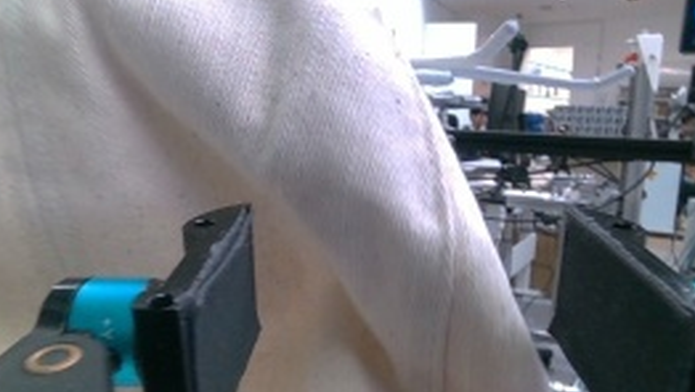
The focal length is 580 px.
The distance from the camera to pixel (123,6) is 15.2 centimeters.
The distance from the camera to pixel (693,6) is 85.0 centimeters.
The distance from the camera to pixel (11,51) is 15.3 centimeters.
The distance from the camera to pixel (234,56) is 14.8 centimeters.
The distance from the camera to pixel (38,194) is 15.0 centimeters.
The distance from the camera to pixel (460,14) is 577.9 centimeters.
